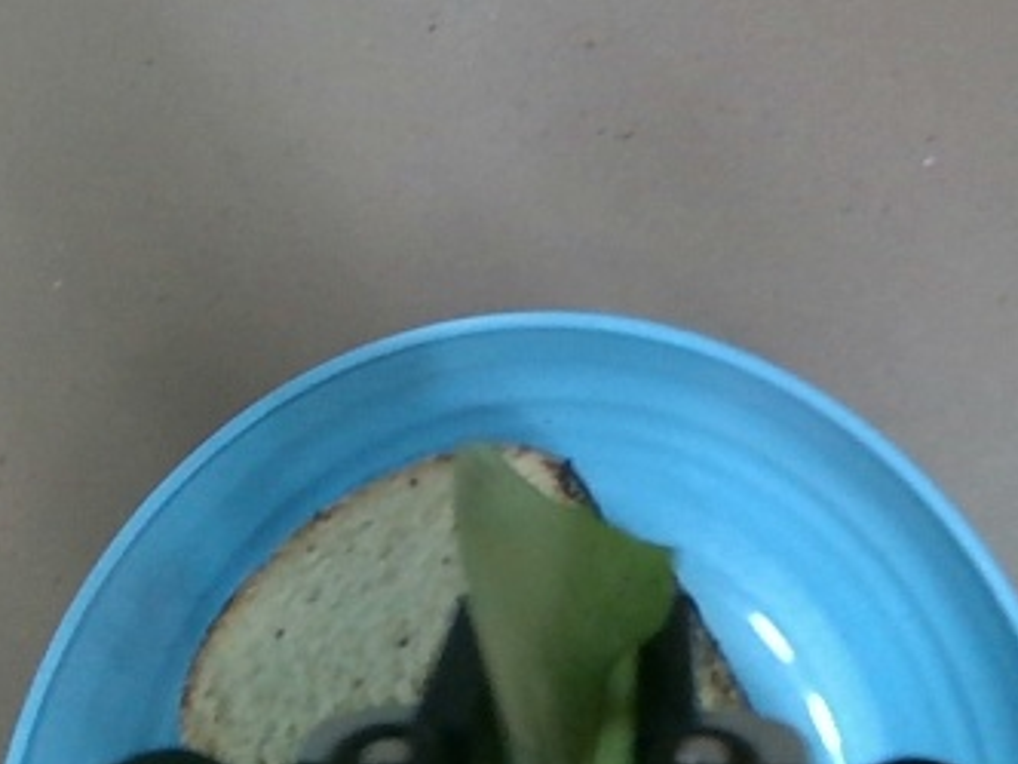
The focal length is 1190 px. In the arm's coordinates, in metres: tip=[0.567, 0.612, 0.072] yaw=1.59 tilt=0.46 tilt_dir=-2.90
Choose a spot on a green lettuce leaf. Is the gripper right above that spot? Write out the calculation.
Green lettuce leaf: at (556, 605)
Going straight down, the gripper lands at: (579, 670)
Error right in the picture ≈ 0.003 m
Error up in the picture ≈ 0.008 m
Picture right, in the arm's axes = (cos(yaw), sin(yaw)) = (cos(1.59), sin(1.59)) = (-0.019, 1.000)
Picture up, in the arm's axes = (-sin(yaw), cos(yaw)) = (-1.000, -0.019)
Move = error right · picture right + error up · picture up = 0.003 · (-0.019, 1.000) + 0.008 · (-1.000, -0.019) = (-0.008, 0.003) m
Target = tip + move = (0.567, 0.612) + (-0.008, 0.003) = (0.559, 0.615) m
Length of the move = √((-0.008)² + 0.003²) = 0.009 m
Lined up (within 0.02 m)? 0.009 < 0.02, so yes
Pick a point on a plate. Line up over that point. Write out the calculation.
Plate: at (899, 510)
Going straight down, the gripper lands at: (579, 670)
Error right in the picture ≈ 0.051 m
Error up in the picture ≈ 0.026 m
Picture right, in the arm's axes = (cos(yaw), sin(yaw)) = (cos(1.59), sin(1.59)) = (-0.019, 1.000)
Picture up, in the arm's axes = (-sin(yaw), cos(yaw)) = (-1.000, -0.019)
Move = error right · picture right + error up · picture up = 0.051 · (-0.019, 1.000) + 0.026 · (-1.000, -0.019) = (-0.027, 0.051) m
Target = tip + move = (0.567, 0.612) + (-0.027, 0.051) = (0.540, 0.663) m
Length of the move = √((-0.027)² + 0.051²) = 0.058 m
Lined up already (within 0.02 m)? 0.058 ≥ 0.02, so no
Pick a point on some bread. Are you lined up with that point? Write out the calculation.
Bread: at (332, 618)
Going straight down, the gripper lands at: (579, 670)
Error right in the picture ≈ -0.057 m
Error up in the picture ≈ 0.009 m
Picture right, in the arm's axes = (cos(yaw), sin(yaw)) = (cos(1.59), sin(1.59)) = (-0.019, 1.000)
Picture up, in the arm's axes = (-sin(yaw), cos(yaw)) = (-1.000, -0.019)
Move = error right · picture right + error up · picture up = -0.057 · (-0.019, 1.000) + 0.009 · (-1.000, -0.019) = (-0.008, -0.057) m
Target = tip + move = (0.567, 0.612) + (-0.008, -0.057) = (0.559, 0.555) m
Length of the move = √((-0.008)² + (-0.057)²) = 0.058 m
Lined up (within 0.02 m)? 0.058 ≥ 0.02, so no
